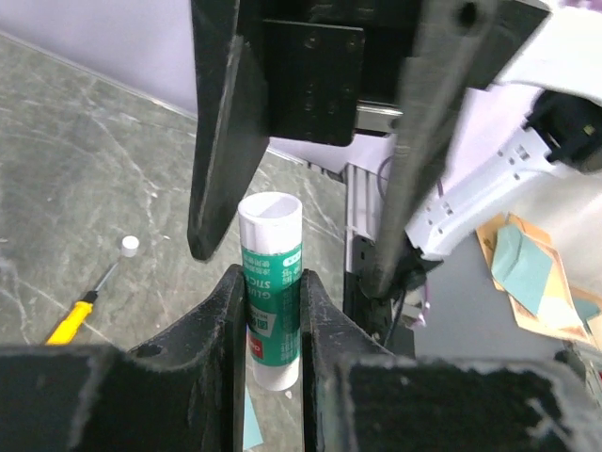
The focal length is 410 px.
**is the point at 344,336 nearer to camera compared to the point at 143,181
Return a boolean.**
true

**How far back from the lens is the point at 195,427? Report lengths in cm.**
6.7 centimeters

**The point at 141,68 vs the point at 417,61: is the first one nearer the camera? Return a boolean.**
false

